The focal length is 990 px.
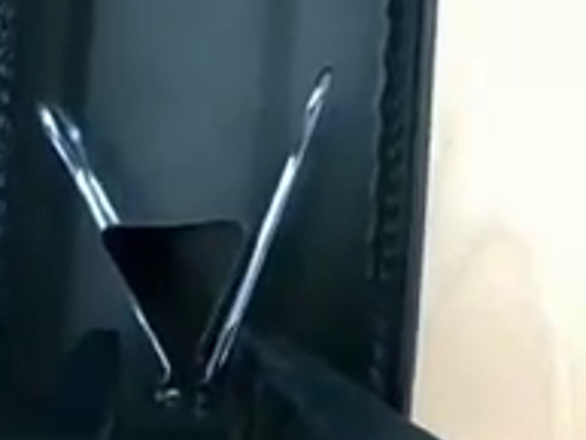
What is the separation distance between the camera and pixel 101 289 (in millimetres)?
136

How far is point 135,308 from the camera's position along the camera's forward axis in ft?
0.433

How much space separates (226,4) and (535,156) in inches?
1.80

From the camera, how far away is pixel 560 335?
0.140 meters

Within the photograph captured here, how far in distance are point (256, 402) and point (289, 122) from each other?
0.057 m

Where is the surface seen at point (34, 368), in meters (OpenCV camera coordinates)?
(-0.036, 0.021, 0.134)

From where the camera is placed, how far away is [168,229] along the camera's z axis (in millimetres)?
132

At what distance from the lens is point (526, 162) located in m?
0.140

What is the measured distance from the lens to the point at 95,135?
13.5cm

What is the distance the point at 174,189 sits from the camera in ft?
0.445

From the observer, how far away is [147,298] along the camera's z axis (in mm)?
131

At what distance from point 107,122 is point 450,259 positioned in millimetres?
50

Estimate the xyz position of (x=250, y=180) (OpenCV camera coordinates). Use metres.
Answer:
(-0.006, -0.005, 0.137)

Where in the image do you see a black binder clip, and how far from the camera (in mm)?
[174,271], 133 mm
